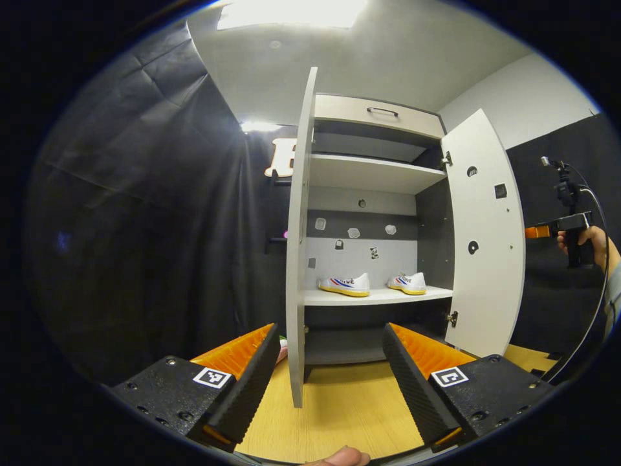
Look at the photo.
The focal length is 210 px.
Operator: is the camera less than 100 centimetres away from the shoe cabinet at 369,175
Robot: Yes
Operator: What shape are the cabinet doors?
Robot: Tall, flat rectangles
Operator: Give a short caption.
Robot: A gripper faces an open cabinet with a pair of white shoes on a shelf.
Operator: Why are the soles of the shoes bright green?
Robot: They aren't green; they're yellowish
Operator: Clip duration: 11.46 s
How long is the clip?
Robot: The clip is 11.46 s long.
